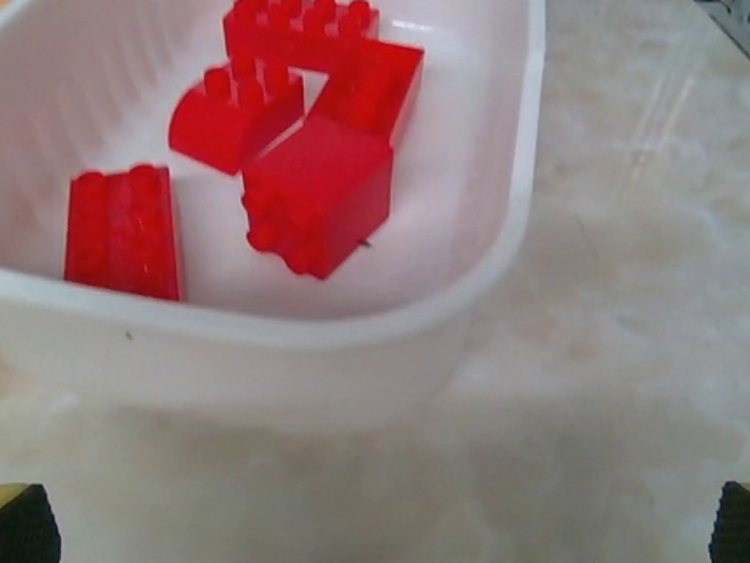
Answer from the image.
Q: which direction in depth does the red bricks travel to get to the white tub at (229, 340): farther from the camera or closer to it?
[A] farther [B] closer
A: B
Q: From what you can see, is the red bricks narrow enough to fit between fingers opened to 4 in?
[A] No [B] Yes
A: B
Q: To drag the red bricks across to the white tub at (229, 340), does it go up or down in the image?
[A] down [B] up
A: A
